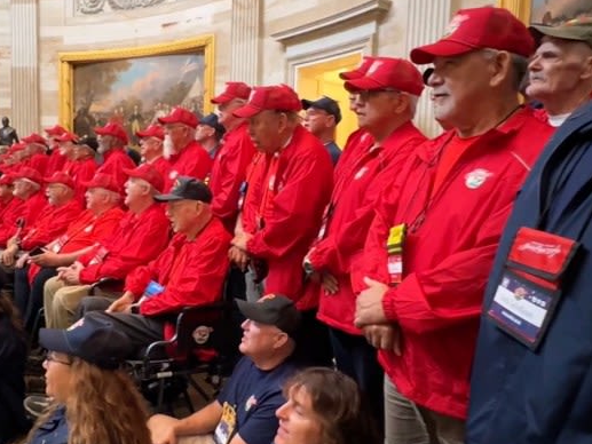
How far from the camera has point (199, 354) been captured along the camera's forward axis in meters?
3.71

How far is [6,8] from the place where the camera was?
16.3 metres

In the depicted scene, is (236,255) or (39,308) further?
(39,308)

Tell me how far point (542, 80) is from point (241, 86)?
3.53 m

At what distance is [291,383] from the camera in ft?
7.25

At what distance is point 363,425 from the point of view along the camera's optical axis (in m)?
2.15

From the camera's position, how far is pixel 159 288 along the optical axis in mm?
3927

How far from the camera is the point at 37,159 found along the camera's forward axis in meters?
8.53

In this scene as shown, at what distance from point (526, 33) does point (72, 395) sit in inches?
85.3

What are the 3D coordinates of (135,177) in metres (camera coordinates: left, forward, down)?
(1.48, 4.89, -0.41)

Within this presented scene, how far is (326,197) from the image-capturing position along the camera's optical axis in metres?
3.38

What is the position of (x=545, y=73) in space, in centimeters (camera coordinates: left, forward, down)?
(-102, 244, -61)

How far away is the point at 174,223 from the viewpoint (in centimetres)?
409

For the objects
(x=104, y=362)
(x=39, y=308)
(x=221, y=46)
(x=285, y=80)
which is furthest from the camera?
(x=221, y=46)

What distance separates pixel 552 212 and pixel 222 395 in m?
2.29

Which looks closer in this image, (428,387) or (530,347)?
(530,347)

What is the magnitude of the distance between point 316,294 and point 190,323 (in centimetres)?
100

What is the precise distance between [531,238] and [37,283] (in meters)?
5.10

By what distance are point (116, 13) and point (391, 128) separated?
1477 cm

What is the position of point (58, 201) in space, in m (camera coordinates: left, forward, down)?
(2.79, 6.11, -0.24)

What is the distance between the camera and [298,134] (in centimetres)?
351

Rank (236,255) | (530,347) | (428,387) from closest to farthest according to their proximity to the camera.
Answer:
(530,347), (428,387), (236,255)

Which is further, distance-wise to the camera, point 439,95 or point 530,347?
point 439,95
